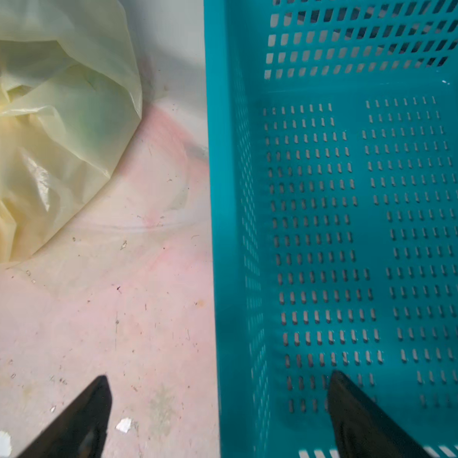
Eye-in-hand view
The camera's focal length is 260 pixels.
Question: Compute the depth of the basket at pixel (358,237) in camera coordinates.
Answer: 0.22 meters

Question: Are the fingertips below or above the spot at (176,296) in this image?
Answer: below

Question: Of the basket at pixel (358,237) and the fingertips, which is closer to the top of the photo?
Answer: the basket at pixel (358,237)

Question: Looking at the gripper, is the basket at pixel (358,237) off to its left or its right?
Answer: right

